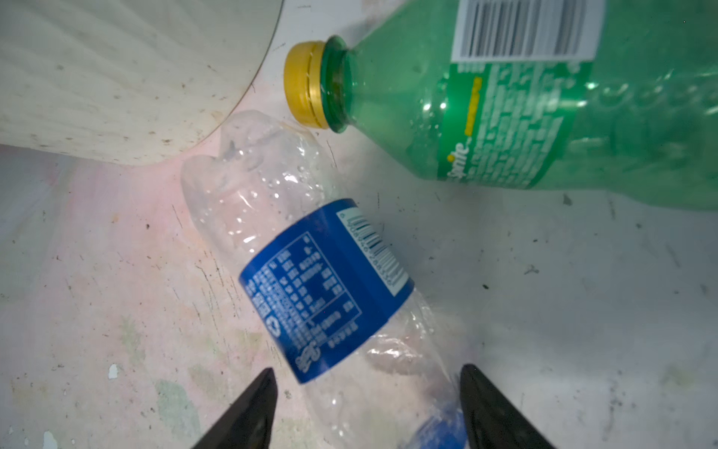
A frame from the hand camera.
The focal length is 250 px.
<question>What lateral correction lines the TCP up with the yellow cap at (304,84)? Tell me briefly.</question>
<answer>Probably 0.8 inches to the left.</answer>
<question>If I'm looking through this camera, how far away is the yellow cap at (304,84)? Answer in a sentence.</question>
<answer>The yellow cap at (304,84) sits about 3.7 inches away.</answer>
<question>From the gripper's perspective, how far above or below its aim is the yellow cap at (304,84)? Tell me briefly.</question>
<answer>Roughly 3.6 inches up.</answer>
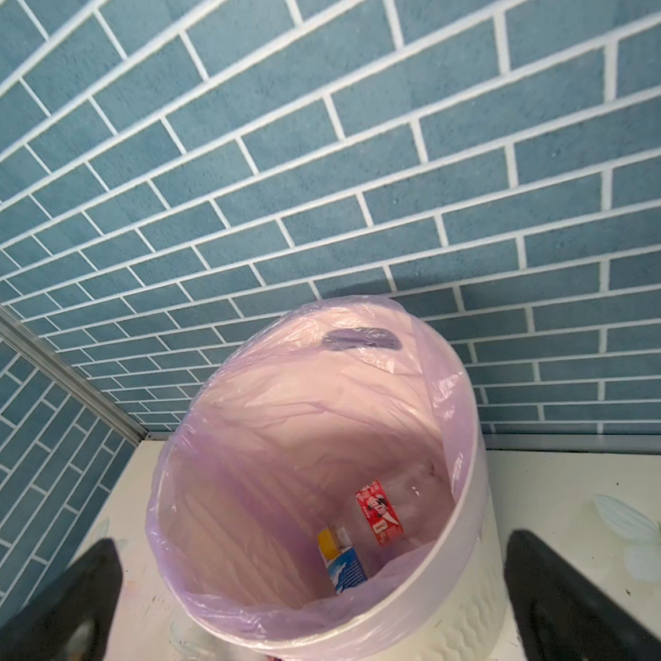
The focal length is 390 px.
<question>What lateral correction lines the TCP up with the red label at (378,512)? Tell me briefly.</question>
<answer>Probably 3.4 inches to the right.</answer>
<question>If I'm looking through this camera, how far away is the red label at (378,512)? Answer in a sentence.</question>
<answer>The red label at (378,512) sits about 18.3 inches away.</answer>
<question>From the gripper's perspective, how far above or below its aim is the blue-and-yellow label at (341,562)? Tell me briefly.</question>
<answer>Roughly 13.3 inches down.</answer>
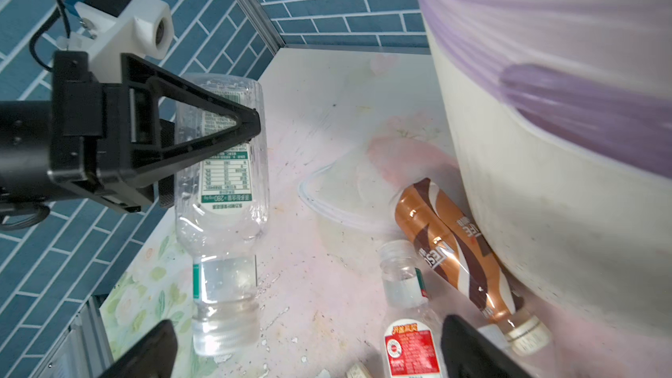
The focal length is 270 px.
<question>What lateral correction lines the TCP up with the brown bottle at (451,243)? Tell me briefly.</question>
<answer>Probably 5.6 inches to the right.</answer>
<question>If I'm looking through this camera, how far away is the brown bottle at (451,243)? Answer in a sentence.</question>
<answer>The brown bottle at (451,243) sits about 10.2 inches away.</answer>
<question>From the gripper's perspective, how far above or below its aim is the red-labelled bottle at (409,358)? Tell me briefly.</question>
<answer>Roughly 5.7 inches down.</answer>
